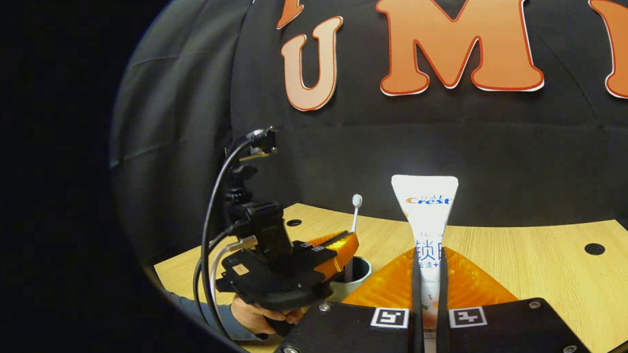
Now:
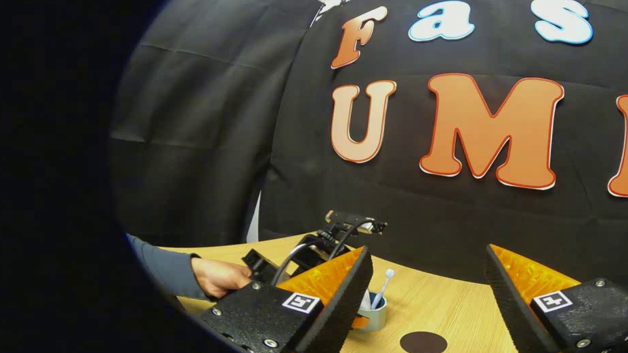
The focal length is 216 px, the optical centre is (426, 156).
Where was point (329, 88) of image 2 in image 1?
[277, 48]
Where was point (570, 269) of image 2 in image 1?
[589, 193]
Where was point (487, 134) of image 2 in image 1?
[451, 39]
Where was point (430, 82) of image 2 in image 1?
[378, 5]
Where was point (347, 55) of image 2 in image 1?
[291, 12]
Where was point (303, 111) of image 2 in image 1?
[256, 78]
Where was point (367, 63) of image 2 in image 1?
[312, 12]
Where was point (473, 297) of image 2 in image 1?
[481, 241]
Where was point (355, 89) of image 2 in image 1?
[302, 38]
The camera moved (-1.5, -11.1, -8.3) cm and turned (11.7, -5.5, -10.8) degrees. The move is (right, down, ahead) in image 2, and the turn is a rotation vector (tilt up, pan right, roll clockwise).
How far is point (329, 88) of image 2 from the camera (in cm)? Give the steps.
In image 1: (277, 48)
Lens distortion: too large to triangulate
Estimated depth ≈ 77.6 cm
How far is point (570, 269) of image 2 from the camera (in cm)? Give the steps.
In image 1: (589, 193)
Lens distortion: too large to triangulate
Estimated depth ≈ 41.1 cm
